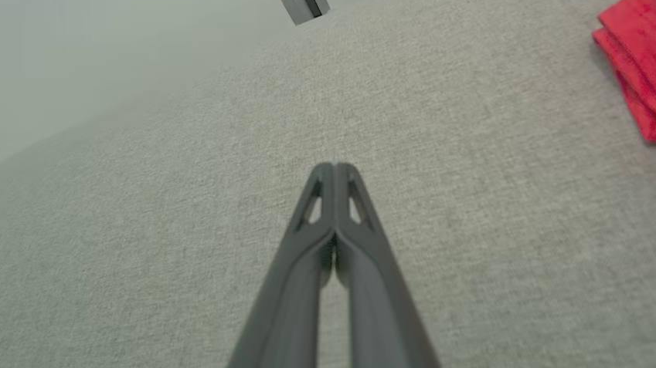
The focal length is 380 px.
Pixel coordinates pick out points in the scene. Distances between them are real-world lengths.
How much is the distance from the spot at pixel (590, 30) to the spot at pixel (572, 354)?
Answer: 16cm
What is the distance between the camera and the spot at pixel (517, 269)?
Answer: 13cm
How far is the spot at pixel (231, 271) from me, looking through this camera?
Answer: 18cm
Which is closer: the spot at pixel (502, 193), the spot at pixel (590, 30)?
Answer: the spot at pixel (502, 193)
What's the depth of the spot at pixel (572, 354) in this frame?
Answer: 11cm
